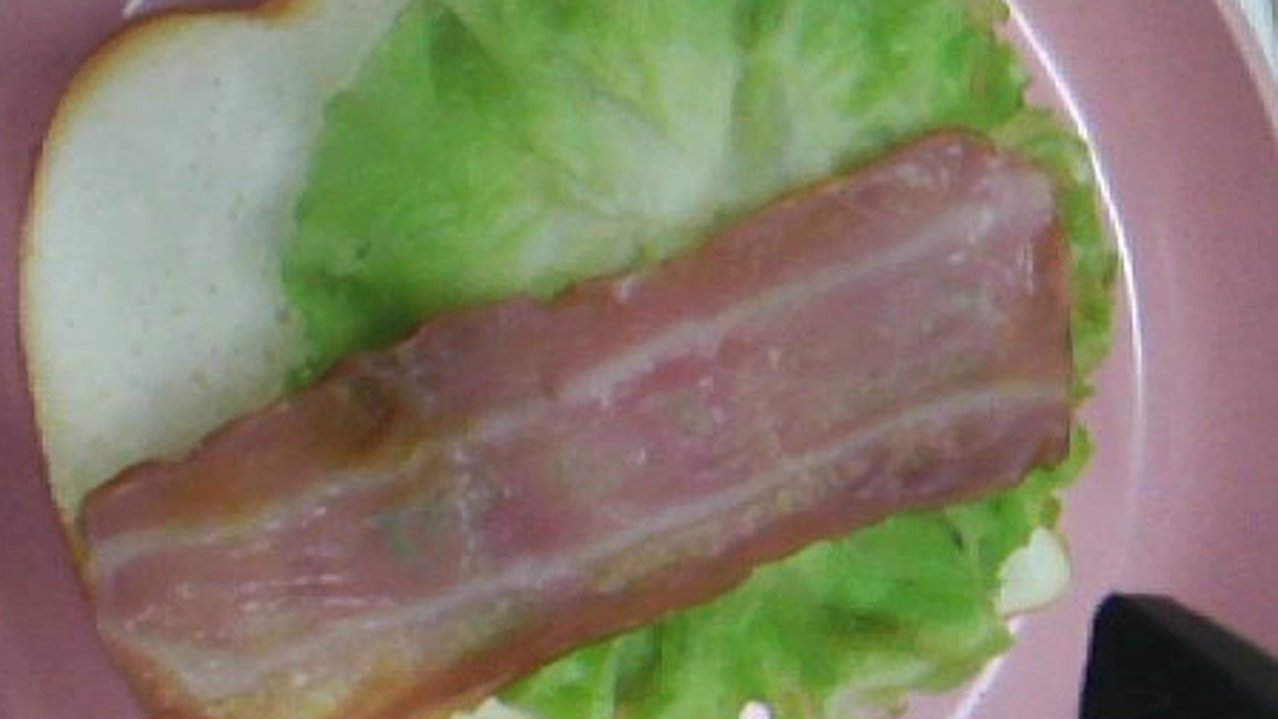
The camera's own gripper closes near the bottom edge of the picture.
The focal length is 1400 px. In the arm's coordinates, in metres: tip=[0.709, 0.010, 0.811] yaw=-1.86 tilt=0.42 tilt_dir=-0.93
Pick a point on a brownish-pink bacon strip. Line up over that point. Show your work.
Brownish-pink bacon strip: at (503, 489)
Where the gripper would land: (415, 589)
Offset right in the picture ≈ 0.010 m
Offset up in the picture ≈ 0.011 m
Picture right, in the arm's axes = (cos(yaw), sin(yaw)) = (cos(-1.86), sin(-1.86)) = (-0.285, -0.958)
Picture up, in the arm's axes = (-sin(yaw), cos(yaw)) = (0.958, -0.285)
Move = offset right * picture right + offset up * picture up = 0.010 * (-0.285, -0.958) + 0.011 * (0.958, -0.285) = (0.008, -0.013) m
Target = tip + move = (0.709, 0.010) + (0.008, -0.013) = (0.717, -0.003) m
Distance to move = sqrt(0.008^2 + (-0.013)^2) = 0.015 m
Lined up to begin with (within 0.02 m)? 0.015 < 0.02, so yes
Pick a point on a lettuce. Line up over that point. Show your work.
Lettuce: at (691, 41)
Where the gripper would land: (415, 589)
Offset right in the picture ≈ 0.037 m
Offset up in the picture ≈ 0.068 m
Picture right, in the arm's axes = (cos(yaw), sin(yaw)) = (cos(-1.86), sin(-1.86)) = (-0.285, -0.958)
Picture up, in the arm's axes = (-sin(yaw), cos(yaw)) = (0.958, -0.285)
Move = offset right * picture right + offset up * picture up = 0.037 * (-0.285, -0.958) + 0.068 * (0.958, -0.285) = (0.055, -0.055) m
Target = tip + move = (0.709, 0.010) + (0.055, -0.055) = (0.764, -0.045) m
Distance to move = sqrt(0.055^2 + (-0.055)^2) = 0.078 m
Lined up to begin with (within 0.02 m)? 0.078 >= 0.02, so no
